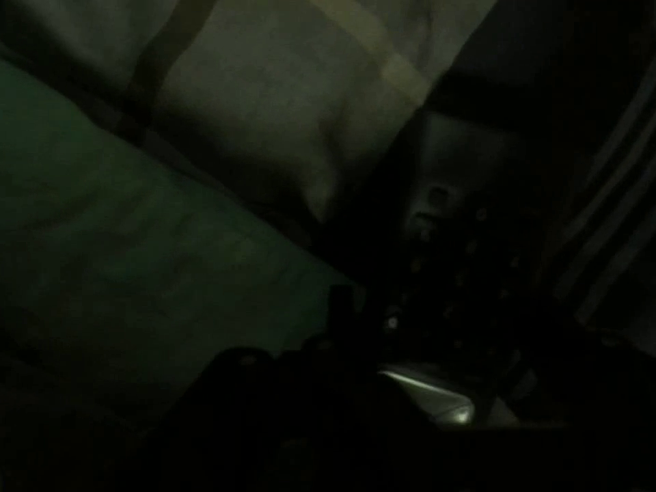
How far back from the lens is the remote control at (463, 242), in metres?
0.153 metres.

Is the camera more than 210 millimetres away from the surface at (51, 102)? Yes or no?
No.

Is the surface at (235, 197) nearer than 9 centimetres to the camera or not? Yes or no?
No.

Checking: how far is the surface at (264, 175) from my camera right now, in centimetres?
18.0 centimetres.

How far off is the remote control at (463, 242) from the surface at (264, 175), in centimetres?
7.4 centimetres.

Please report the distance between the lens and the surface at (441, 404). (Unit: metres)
0.160 metres.

